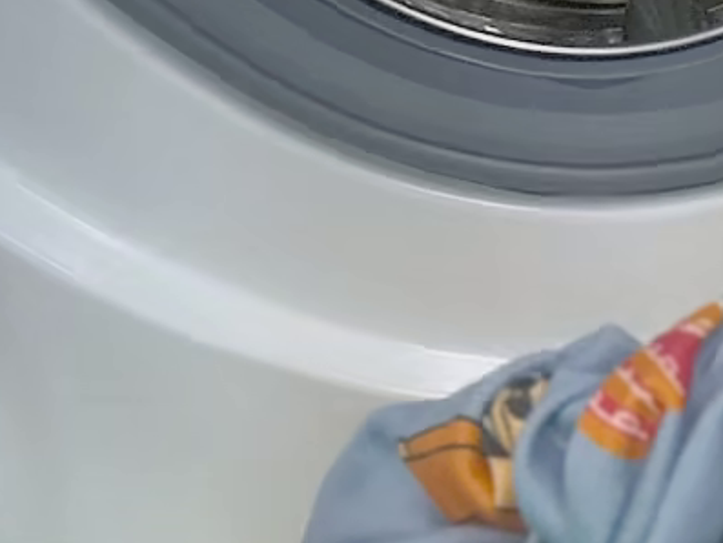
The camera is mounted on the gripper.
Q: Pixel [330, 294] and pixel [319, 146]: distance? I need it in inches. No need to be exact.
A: 2
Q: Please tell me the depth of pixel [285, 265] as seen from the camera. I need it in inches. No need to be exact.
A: 12
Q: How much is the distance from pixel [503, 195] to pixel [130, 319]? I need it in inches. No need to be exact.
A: 5
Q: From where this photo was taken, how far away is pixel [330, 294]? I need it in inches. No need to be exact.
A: 12
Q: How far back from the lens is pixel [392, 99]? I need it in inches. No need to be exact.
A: 11
